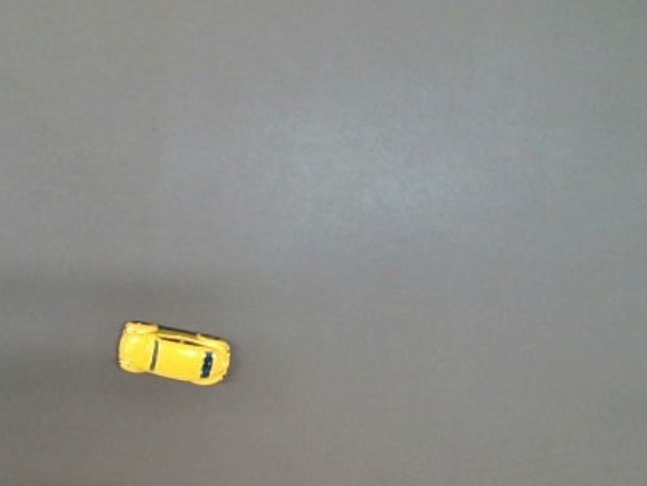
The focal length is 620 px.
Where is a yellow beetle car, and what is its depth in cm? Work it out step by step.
Pixel: (157, 350)
Opposite edges: (119, 343), (229, 364)
Size in pixels = sqrt((229 - 119)^2 + (364 - 343)^2) = 112 px
Physical size: about 10.6 cm
Depth = focal length * physical size / size in pixels = 620 * 10.6 / 112 = 58.7 cm
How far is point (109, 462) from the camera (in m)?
0.624
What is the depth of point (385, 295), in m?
0.598
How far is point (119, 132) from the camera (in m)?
0.586
